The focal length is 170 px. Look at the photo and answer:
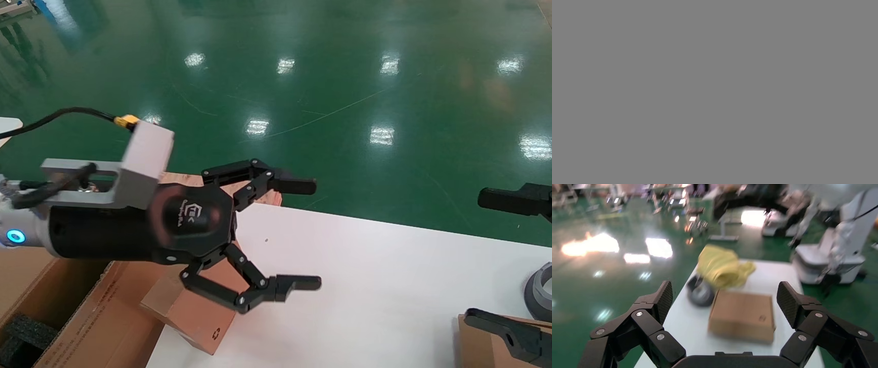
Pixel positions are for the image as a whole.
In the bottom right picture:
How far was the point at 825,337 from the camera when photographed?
0.100 meters

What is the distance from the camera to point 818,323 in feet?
0.317

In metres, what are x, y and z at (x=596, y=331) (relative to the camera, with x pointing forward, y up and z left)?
(0.093, -0.030, 0.067)

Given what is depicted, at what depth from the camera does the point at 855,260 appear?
0.586 metres

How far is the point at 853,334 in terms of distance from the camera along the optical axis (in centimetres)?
9.0

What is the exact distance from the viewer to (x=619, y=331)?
98mm

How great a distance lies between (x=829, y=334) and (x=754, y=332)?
0.359 meters

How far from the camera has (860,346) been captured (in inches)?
3.20

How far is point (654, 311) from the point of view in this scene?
120 mm

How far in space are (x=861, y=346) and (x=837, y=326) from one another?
19 millimetres

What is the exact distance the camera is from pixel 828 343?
10.1cm

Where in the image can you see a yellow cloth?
(723, 266)

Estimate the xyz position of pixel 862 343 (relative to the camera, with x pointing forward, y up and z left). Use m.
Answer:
(0.083, -0.033, -0.074)

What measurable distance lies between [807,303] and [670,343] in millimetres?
98
